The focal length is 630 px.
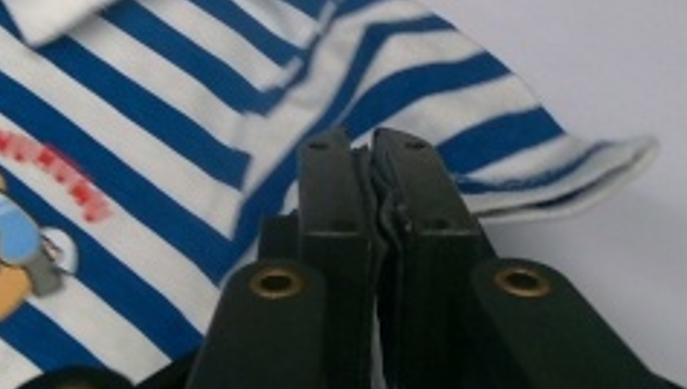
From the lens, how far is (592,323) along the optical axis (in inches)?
2.58

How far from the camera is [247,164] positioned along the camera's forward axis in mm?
155

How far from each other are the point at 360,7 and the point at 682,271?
0.341 ft

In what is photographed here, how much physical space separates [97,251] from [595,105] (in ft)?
0.438

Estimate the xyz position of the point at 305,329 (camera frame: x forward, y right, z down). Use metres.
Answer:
(0.064, -0.004, 0.013)

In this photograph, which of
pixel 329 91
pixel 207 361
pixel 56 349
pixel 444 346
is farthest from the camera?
pixel 329 91

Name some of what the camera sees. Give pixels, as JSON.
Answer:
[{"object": "sleeve", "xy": [505, 132]}]

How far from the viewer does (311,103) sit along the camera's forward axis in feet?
0.531

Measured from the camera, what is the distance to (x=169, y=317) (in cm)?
14.0

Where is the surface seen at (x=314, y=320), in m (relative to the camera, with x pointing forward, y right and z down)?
(0.066, -0.003, 0.013)

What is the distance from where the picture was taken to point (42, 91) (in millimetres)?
156

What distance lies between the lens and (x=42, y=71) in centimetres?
15.9

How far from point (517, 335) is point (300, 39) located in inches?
4.88

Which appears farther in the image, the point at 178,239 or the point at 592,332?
the point at 178,239

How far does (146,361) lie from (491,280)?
9.0cm

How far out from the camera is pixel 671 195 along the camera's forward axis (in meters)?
0.164

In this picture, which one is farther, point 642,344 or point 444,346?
point 642,344

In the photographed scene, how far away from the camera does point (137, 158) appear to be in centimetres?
15.3
